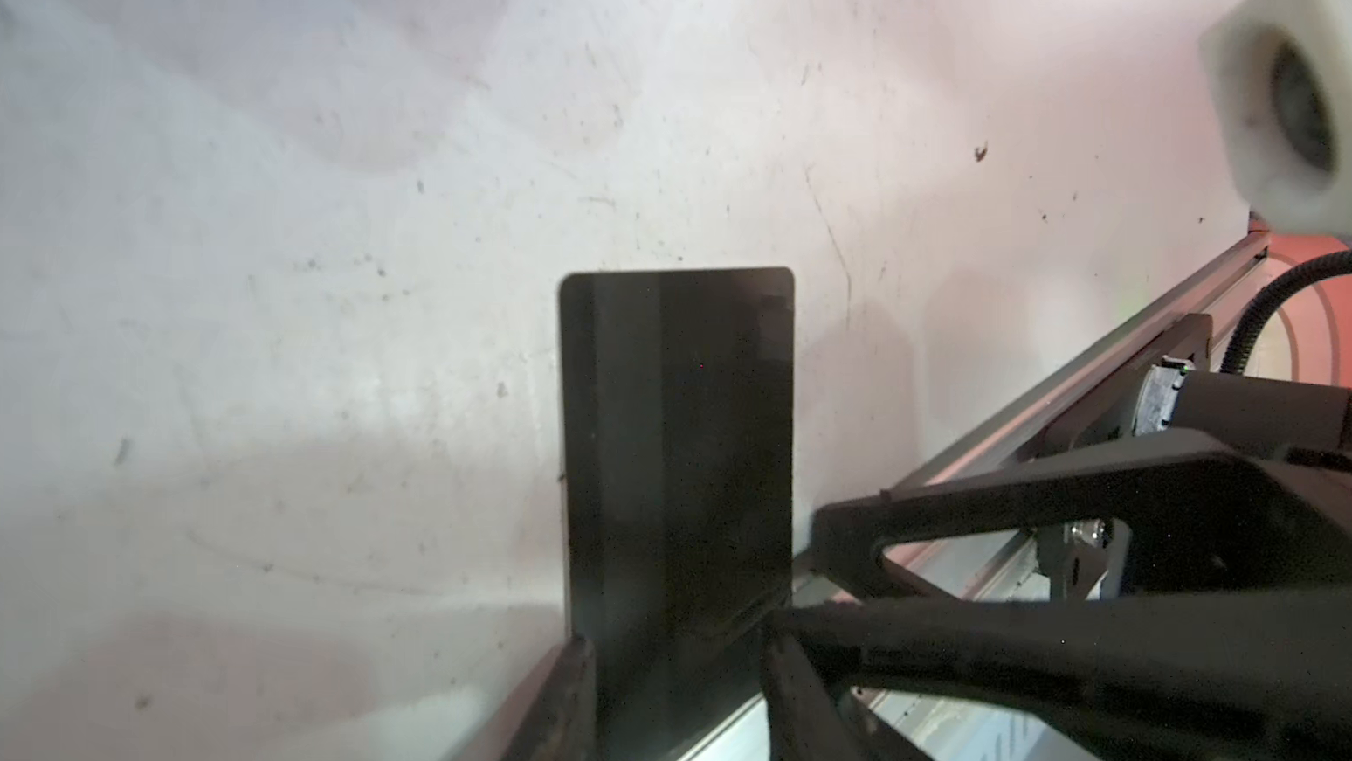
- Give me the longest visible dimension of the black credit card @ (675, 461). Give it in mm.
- Roughly 89 mm.
